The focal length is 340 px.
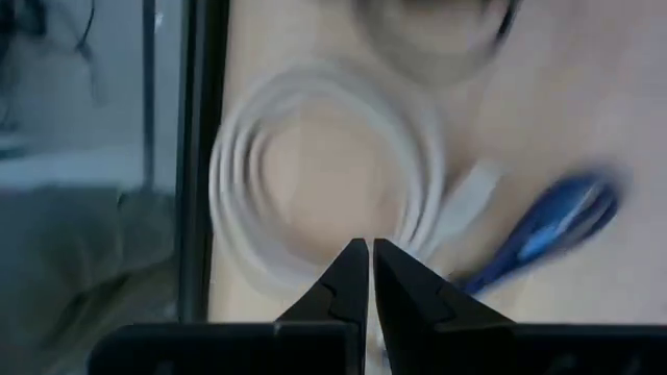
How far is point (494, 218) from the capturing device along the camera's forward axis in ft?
0.57

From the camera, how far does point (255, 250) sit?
0.25 metres

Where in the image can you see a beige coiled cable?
(312, 166)

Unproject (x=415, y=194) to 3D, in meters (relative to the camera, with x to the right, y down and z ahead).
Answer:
(0.044, 0.002, 0.190)

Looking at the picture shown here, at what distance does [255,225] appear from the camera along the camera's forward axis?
24.3cm

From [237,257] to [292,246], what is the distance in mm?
53

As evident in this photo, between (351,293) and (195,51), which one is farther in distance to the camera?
(195,51)

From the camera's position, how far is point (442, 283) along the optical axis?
0.07 metres

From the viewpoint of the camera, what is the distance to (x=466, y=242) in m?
0.18

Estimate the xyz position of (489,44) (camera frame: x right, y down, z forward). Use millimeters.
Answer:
(73, -70, 160)

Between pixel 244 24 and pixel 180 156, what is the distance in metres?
0.10

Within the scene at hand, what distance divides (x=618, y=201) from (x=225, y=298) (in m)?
0.26

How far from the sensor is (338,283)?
0.07m

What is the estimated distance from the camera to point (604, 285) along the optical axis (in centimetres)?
16.0

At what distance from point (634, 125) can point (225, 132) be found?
0.742ft

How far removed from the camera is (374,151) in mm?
195

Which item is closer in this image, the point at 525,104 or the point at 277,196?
the point at 525,104

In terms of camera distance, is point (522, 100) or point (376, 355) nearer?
point (522, 100)
